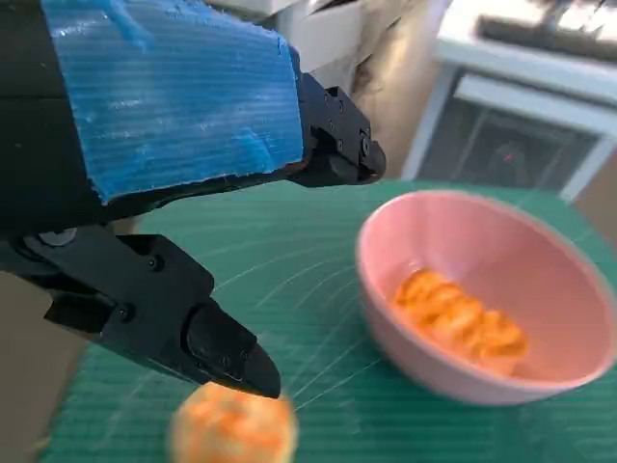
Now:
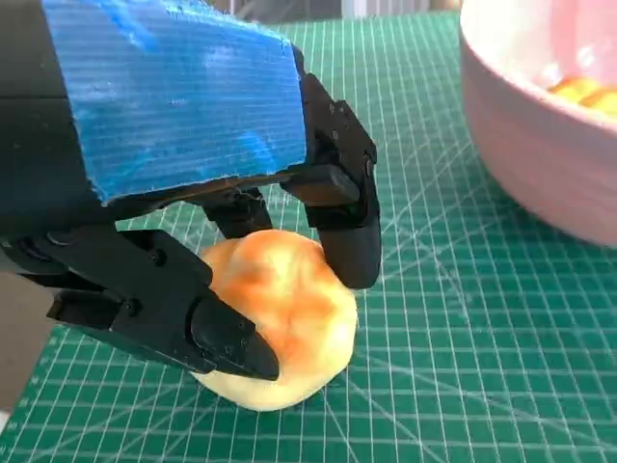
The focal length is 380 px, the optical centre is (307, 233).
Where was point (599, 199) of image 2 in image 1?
[424, 369]
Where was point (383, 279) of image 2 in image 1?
[303, 405]
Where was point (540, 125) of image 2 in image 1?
[394, 329]
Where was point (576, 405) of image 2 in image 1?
out of view
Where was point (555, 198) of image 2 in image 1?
[405, 362]
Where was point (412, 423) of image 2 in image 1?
out of view
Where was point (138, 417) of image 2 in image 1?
out of view
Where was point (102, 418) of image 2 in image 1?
out of view
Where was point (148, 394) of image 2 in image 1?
out of view
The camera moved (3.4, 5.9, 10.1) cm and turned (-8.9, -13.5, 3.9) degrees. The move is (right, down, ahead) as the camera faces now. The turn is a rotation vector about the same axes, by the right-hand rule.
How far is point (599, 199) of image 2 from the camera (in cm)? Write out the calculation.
Match in image 1: (424, 369)
Lens distortion: small
Corrected for the turn = (424, 369) rotated by (8.9, 13.5, -3.9) degrees = (532, 304)
Disparity in y = 304 − 199 = 105 px
Pixels from centre = 304 − 233 = 71 px
Depth = (focal length × move down − pixels from centre × move ahead) / disparity = (380 × 5.9 − 71 × 10.1) / 105 = (2242 − 717.1) / 105 = 1524.9 / 105 = 14.5 cm
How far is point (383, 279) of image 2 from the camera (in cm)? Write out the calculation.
Match in image 1: (303, 405)
Lens distortion: small
Corrected for the turn = (303, 405) rotated by (8.9, 13.5, -3.9) degrees = (401, 338)
Disparity in y = 338 − 279 = 59 px
Pixels from centre = 338 − 233 = 105 px
Depth = (focal length × move down − pixels from centre × move ahead) / disparity = (380 × 5.9 − 105 × 10.1) / 59 = (2242 − 1060.5) / 59 = 1181.5 / 59 = 20.0 cm
